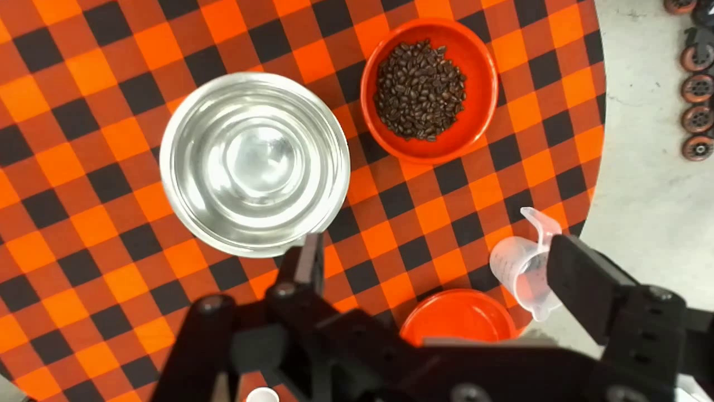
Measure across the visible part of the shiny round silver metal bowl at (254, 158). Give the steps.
Physical size: about 19.5 cm
Edge pixels: (170, 201), (338, 125)
Size in pixels = sqrt((338 - 170)^2 + (201 - 125)^2) = 184 px
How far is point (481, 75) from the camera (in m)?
0.49
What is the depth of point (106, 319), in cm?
52.5
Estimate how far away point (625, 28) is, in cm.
131.3
